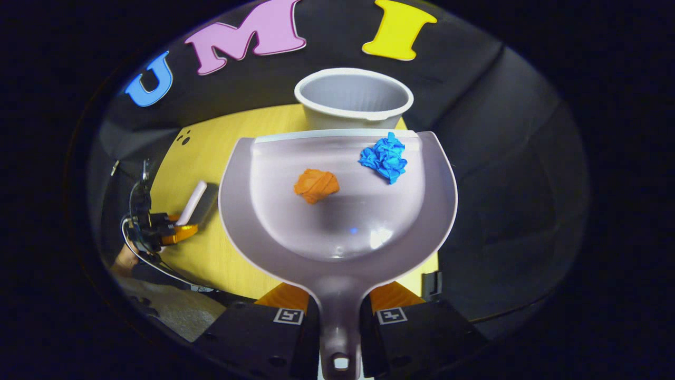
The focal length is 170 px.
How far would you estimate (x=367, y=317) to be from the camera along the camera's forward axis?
0.069 metres

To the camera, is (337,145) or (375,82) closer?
(337,145)

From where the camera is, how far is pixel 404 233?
0.491ft

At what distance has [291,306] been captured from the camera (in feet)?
0.256

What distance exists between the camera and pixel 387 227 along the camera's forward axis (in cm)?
15.5

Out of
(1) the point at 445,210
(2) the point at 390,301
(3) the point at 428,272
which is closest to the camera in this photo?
(2) the point at 390,301

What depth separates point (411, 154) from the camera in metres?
0.174

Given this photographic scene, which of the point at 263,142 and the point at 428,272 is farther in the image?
the point at 428,272

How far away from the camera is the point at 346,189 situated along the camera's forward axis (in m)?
0.167

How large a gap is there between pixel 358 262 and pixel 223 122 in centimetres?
73.2

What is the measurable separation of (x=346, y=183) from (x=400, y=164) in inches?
2.39

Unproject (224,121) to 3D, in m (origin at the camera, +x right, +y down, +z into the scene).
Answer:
(-0.466, -0.339, 0.512)

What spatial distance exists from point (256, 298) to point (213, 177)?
399mm

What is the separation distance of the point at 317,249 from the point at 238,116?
674mm

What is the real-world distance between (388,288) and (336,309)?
1.60 inches

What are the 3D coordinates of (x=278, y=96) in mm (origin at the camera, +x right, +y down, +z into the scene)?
(-215, -398, 483)

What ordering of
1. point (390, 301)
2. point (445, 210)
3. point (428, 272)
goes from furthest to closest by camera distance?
point (428, 272)
point (445, 210)
point (390, 301)

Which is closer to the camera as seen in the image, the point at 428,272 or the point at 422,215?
the point at 422,215

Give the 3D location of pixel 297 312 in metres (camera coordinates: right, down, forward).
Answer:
(-0.022, 0.072, 0.067)

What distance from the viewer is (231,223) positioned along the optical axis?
0.121m

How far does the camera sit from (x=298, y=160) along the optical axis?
17.4 cm

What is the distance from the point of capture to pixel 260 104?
1.684ft

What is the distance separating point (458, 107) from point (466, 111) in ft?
0.158
